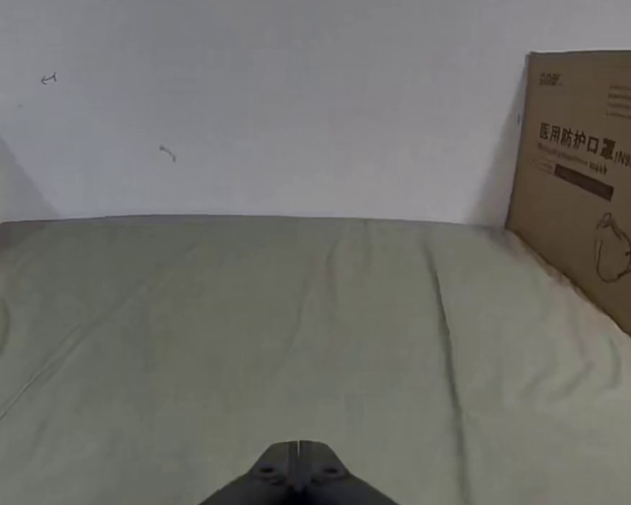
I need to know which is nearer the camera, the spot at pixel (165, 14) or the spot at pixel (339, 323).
The spot at pixel (339, 323)
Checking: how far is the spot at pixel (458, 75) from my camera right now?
Around 0.937 metres
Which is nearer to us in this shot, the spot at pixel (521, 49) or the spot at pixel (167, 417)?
The spot at pixel (167, 417)
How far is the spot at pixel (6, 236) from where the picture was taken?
Around 0.855 metres
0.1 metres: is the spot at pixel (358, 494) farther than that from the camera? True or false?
False
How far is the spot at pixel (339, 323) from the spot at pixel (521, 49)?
Around 0.891 metres
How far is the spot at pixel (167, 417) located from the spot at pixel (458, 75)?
Around 0.982 metres
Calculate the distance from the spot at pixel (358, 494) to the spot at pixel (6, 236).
Around 1.124 metres
